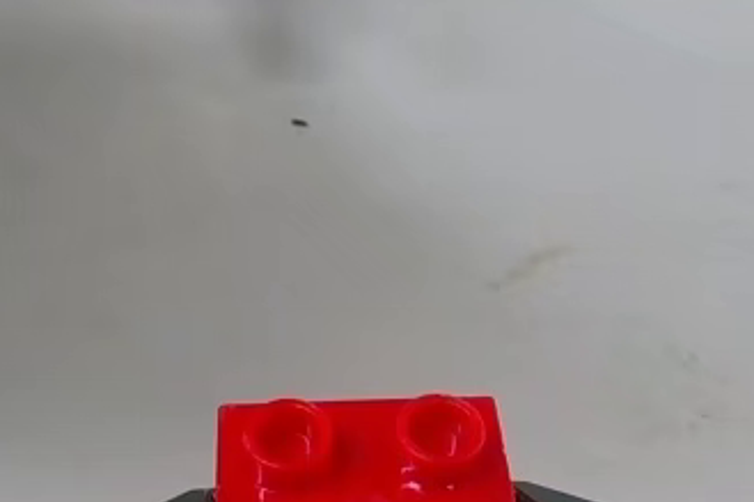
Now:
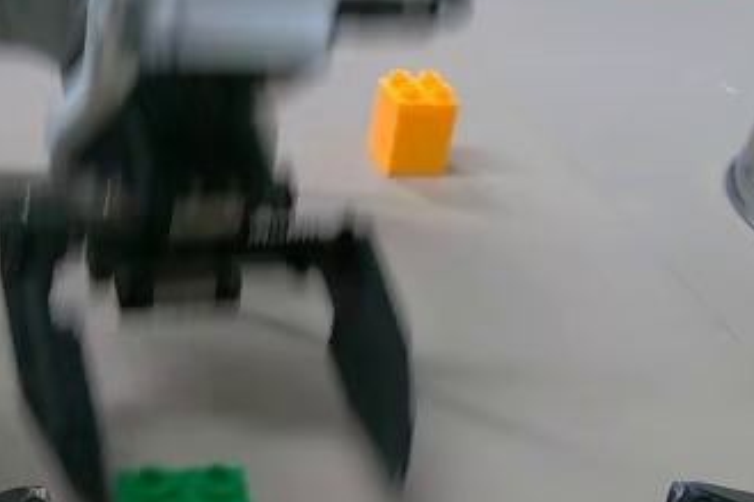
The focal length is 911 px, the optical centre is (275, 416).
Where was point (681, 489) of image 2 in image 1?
on the gripper
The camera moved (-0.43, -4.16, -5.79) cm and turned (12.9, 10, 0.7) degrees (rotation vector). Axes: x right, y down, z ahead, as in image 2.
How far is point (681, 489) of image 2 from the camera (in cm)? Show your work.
In image 1: it moves with the camera, so can't triangulate
Depth ~ 9.9 cm
